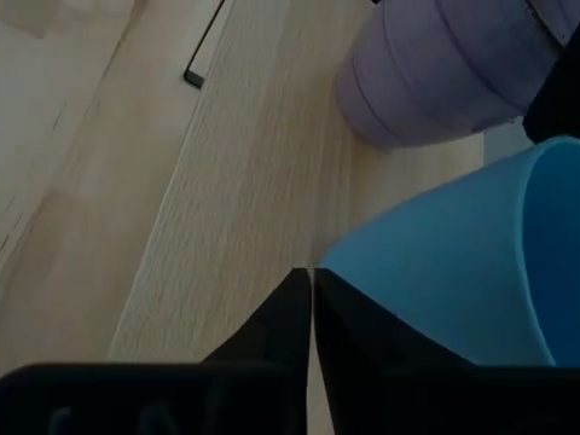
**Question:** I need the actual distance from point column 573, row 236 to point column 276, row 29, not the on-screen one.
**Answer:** About 6.8 inches

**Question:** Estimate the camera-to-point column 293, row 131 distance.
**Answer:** About 8.1 inches

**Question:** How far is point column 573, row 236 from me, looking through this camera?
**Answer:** About 5.8 inches

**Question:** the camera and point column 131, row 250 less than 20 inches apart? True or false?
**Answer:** True

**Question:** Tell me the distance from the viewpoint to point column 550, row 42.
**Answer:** About 5.1 inches

